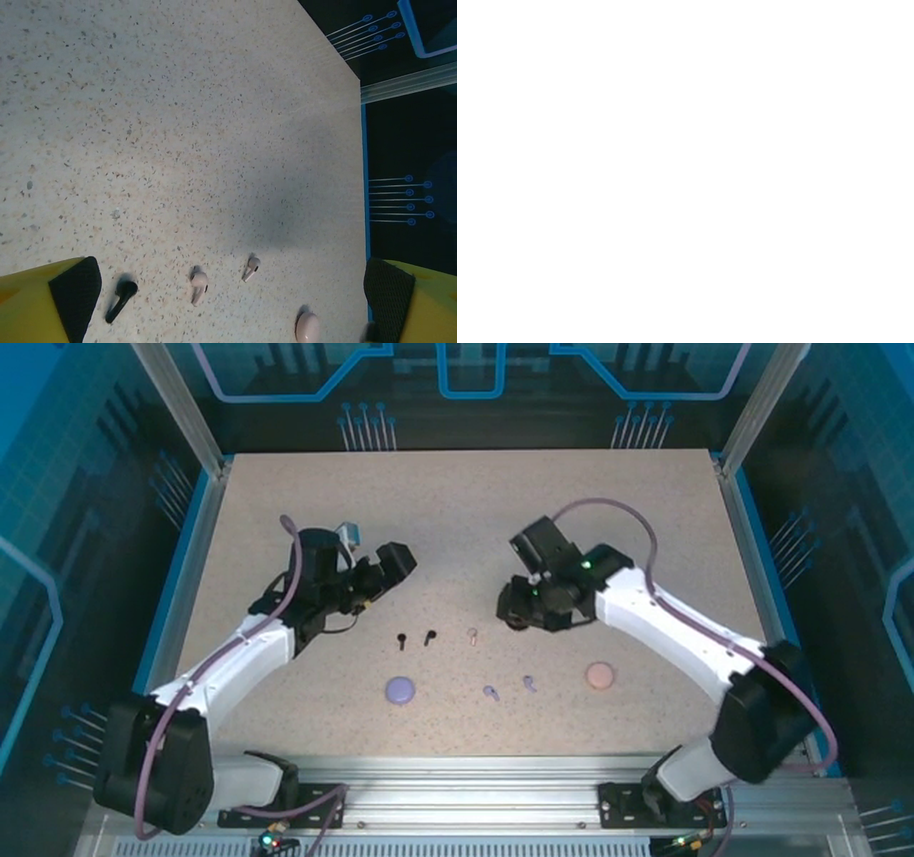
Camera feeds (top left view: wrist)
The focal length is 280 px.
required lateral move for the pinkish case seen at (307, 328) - right
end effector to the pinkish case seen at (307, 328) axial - 0.19 m
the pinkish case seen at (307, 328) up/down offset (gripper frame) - down: 0.32 m
